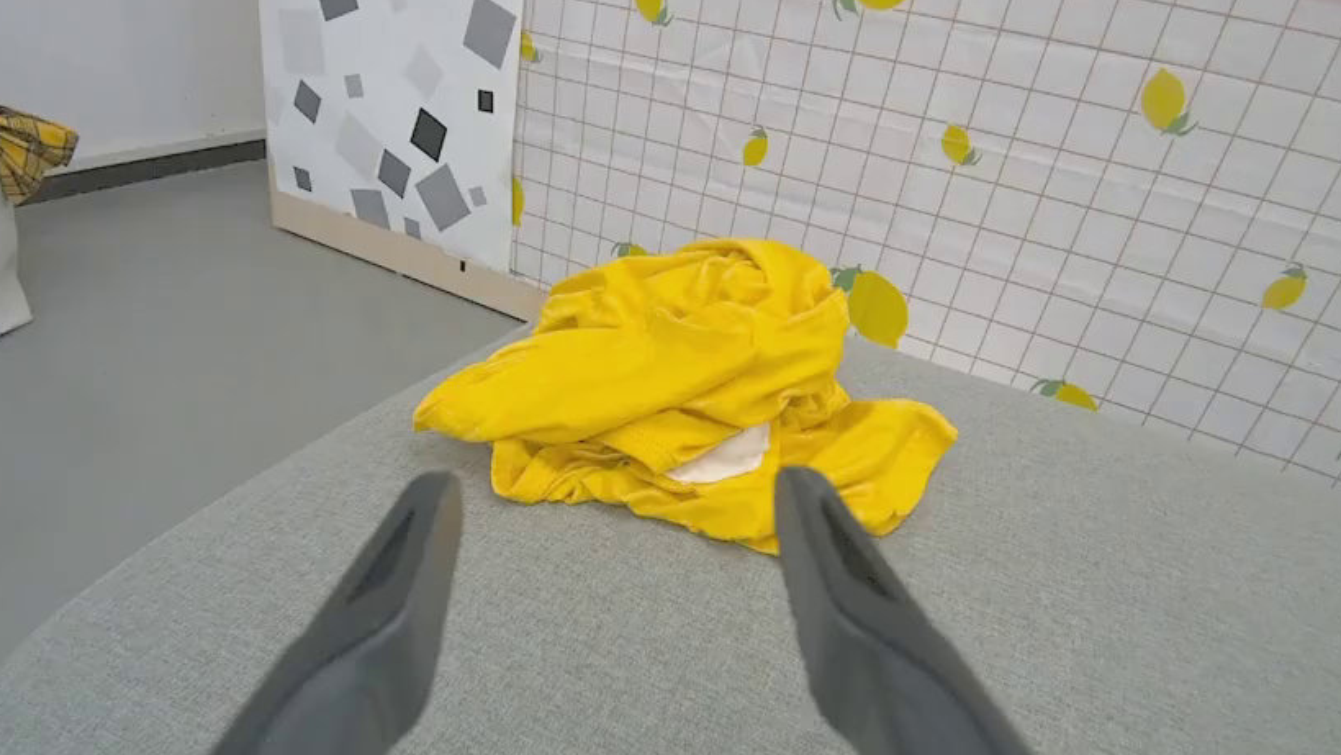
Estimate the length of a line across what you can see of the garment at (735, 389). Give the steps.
True size ~ 21.4 cm
Edge pixels: (511, 344), (955, 435)
Apparent size = sqrt((955 - 511)**2 + (435 - 344)**2) = 453 px
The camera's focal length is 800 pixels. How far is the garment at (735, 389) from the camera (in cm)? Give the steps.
Distance from the camera = focal length * true size / apparent size = 800 * 21.4 / 453 = 37.8 cm
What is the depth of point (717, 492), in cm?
33.4
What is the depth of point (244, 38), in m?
1.694
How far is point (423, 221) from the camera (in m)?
1.329
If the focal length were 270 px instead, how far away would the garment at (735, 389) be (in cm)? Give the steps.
Distance from the camera = focal length * true size / apparent size = 270 * 21.4 / 453 = 12.8 cm
